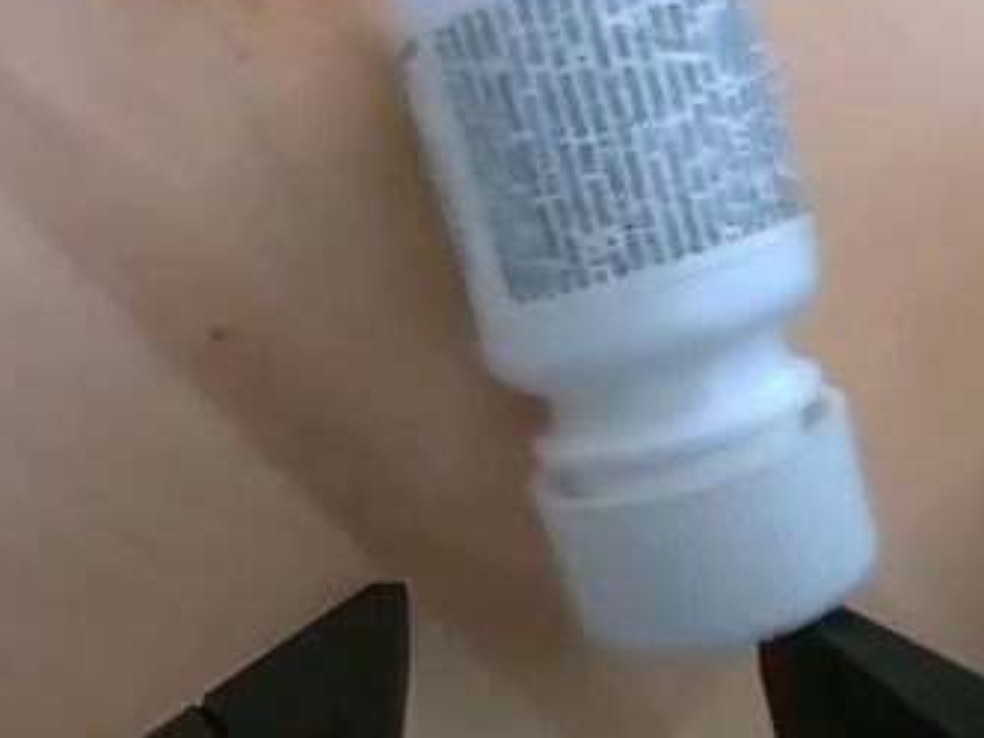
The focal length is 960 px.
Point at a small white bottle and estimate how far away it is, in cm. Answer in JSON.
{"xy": [588, 78], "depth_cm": 7.9}
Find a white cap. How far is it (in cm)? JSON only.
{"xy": [712, 564], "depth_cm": 8.8}
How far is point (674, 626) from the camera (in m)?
0.09
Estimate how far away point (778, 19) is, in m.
0.12
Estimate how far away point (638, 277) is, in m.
0.08
